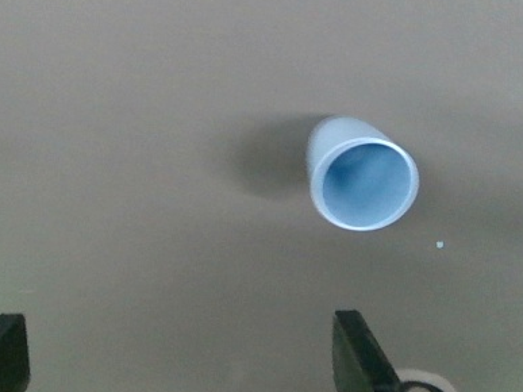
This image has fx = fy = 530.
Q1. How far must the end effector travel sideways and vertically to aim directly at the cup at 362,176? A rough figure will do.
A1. Right by 14cm / up by 1cm.

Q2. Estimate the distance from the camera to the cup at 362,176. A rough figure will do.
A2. About 47cm.

